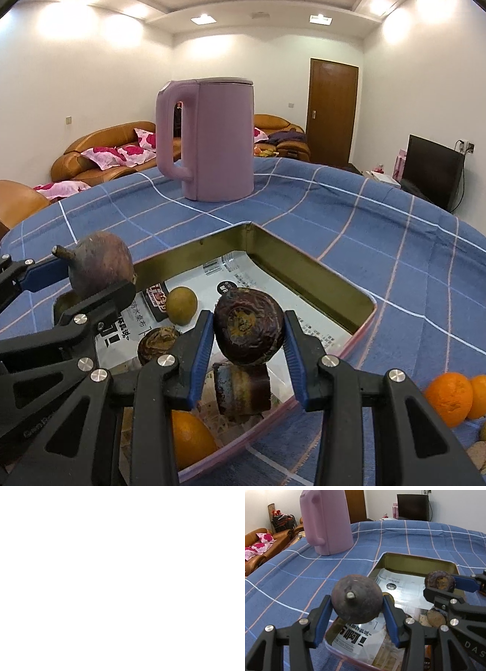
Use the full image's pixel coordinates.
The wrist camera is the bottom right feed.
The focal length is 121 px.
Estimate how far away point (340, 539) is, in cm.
36.2
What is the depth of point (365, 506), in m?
4.015
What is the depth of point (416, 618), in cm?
14.8
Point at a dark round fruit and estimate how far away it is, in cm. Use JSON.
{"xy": [356, 600], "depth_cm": 9.3}
